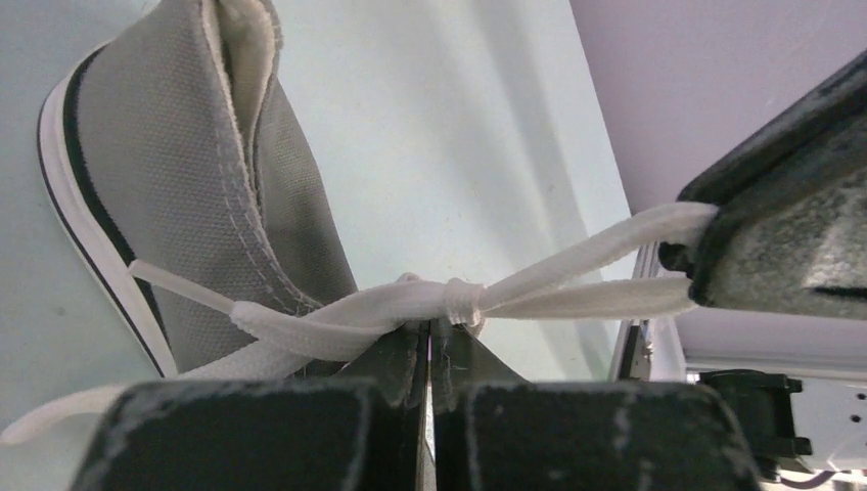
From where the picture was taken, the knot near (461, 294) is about 100 mm away.
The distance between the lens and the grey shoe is 87 mm.
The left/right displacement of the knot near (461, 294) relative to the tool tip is 8 mm to the right.
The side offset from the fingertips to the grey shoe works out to 48 mm to the left.
